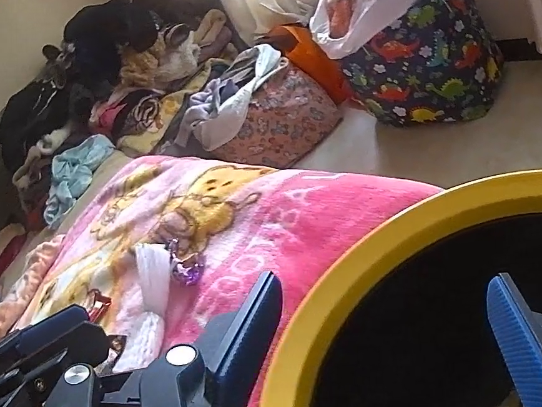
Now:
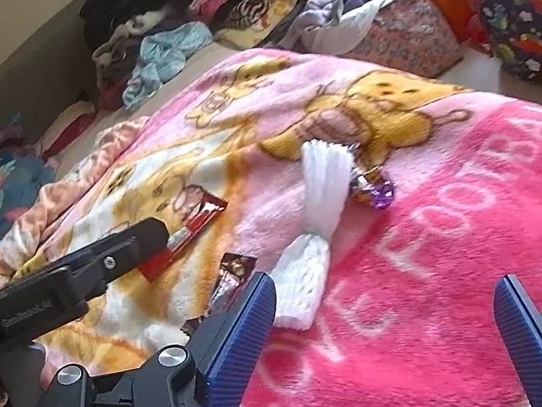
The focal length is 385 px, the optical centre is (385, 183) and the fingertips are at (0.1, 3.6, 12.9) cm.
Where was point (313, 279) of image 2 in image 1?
[147, 342]
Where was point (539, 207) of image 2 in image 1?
[292, 262]
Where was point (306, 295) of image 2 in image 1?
[142, 353]
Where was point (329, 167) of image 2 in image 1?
[149, 263]
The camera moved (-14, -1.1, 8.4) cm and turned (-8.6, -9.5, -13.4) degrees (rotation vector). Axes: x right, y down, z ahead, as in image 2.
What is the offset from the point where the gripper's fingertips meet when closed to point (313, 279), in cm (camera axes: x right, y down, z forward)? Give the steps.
In image 1: (147, 342)
Lens distortion: too large to triangulate
Estimated depth ≈ 23.9 cm
Right of the camera ≈ -4.6 cm
Down from the camera ≈ 6.1 cm
From the fingertips = (right, down, depth) - fingertips = (-4.6, 6.1, 23.9) - (0.1, 3.6, 12.9) = (-4.7, 2.5, 11.0) cm
Between the fingers? no
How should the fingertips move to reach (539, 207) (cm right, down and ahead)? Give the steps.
In image 1: (292, 262)
Lens distortion: too large to triangulate
Estimated depth ≈ 24.8 cm
Right of the camera ≈ 10.6 cm
Down from the camera ≈ 1.6 cm
From the fingertips = (right, down, depth) - fingertips = (10.6, 1.6, 24.8) - (0.1, 3.6, 12.9) = (10.5, -2.0, 11.9) cm
Between the fingers? no
